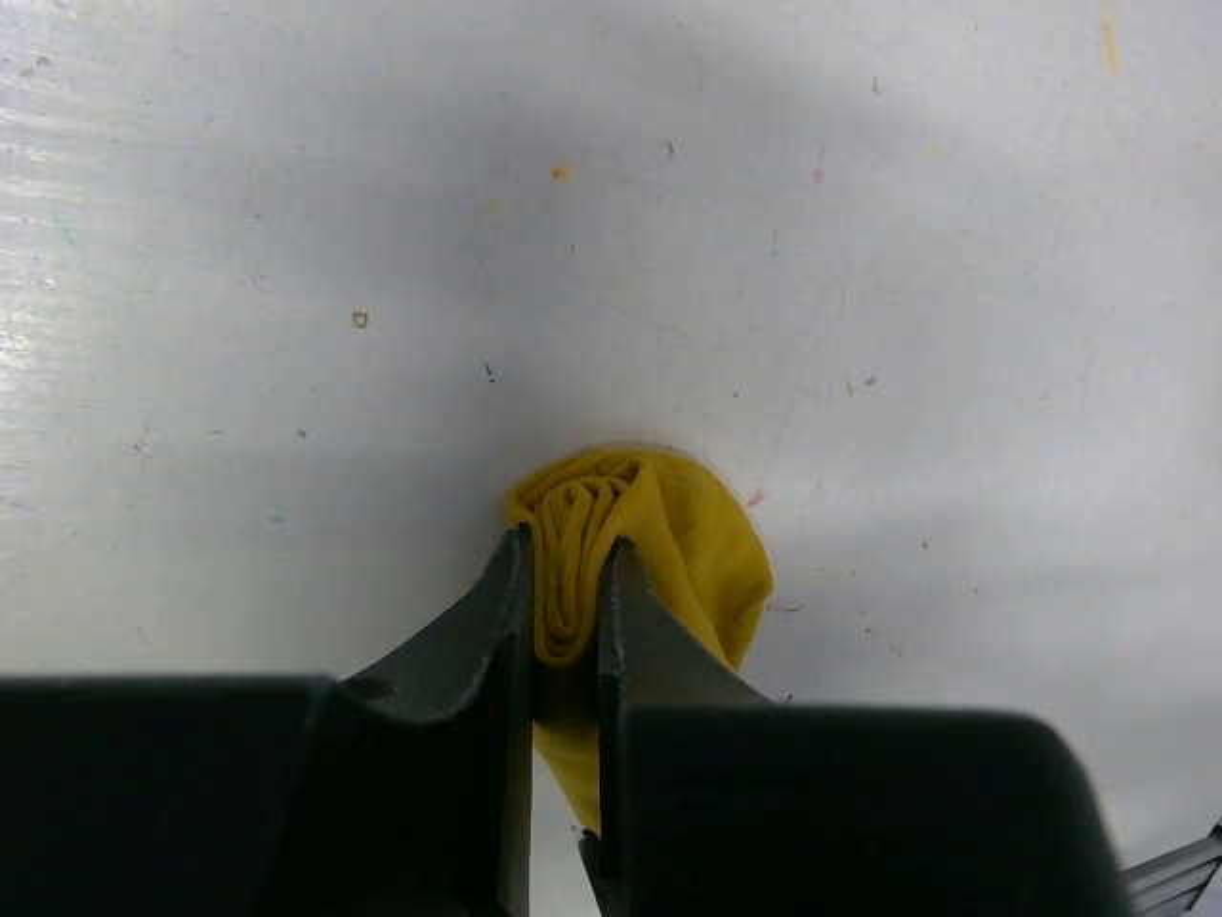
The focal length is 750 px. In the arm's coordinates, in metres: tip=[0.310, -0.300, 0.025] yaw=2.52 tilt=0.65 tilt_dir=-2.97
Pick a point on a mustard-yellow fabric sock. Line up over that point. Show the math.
Mustard-yellow fabric sock: pixel (655, 497)
Spot straight below the gripper: (578, 552)
Gap right in the image ≈ 0.018 m
Gap up in the image ≈ 0.008 m
Image right, in the arm's axes = (cos(yaw), sin(yaw)) = (cos(2.52), sin(2.52)) = (-0.813, 0.582)
Image up, in the arm's axes = (-sin(yaw), cos(yaw)) = (-0.582, -0.813)
Move = gap right · image right + gap up · image up = 0.018 · (-0.813, 0.582) + 0.008 · (-0.582, -0.813) = (-0.019, 0.004) m
Goal = tip + move = (0.310, -0.300) + (-0.019, 0.004) = (0.291, -0.296) m
Length of the move = √((-0.019)² + 0.004²) = 0.019 m
Lined up to begin with (within 0.02 m)? 0.019 < 0.02, so yes
